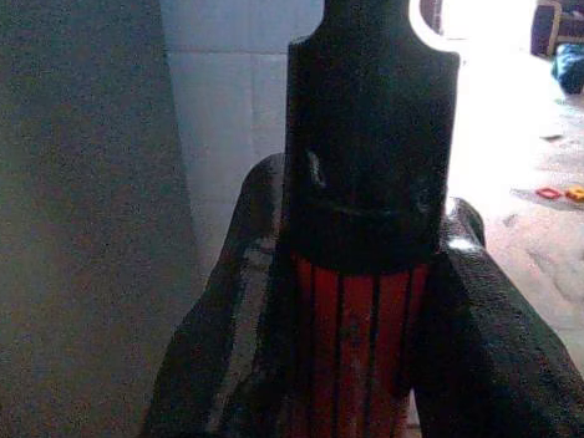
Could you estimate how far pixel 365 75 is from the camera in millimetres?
61

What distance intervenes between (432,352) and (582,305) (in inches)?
57.37

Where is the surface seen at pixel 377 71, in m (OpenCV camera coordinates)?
(0.010, -0.018, 0.060)

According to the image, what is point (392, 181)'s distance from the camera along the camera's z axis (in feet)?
0.21

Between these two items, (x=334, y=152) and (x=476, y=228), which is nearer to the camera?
(x=334, y=152)

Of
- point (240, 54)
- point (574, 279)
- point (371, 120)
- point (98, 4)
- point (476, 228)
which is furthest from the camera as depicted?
point (574, 279)

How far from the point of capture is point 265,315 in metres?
0.06

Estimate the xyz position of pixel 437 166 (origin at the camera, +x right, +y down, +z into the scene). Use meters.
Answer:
(0.019, -0.007, 0.067)

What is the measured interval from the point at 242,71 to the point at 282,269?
64.5 cm

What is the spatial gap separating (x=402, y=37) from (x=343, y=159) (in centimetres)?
1.6

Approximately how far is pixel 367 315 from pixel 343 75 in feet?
0.11

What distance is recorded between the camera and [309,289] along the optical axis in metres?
0.07

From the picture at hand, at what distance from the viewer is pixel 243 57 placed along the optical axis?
0.67 meters

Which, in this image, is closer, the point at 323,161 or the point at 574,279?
the point at 323,161

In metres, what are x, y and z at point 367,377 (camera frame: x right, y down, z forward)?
(0.011, 0.024, 0.077)

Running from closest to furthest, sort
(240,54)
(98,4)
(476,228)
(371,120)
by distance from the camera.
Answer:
(371,120), (476,228), (98,4), (240,54)

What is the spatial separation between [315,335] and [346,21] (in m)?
0.04

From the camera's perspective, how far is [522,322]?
0.212 ft

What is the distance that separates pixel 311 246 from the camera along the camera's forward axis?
0.07 meters

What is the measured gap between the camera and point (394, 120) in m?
0.06

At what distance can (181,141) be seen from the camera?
744 millimetres

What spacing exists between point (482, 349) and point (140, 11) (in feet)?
1.85

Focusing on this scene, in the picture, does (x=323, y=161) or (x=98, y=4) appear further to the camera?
(x=98, y=4)
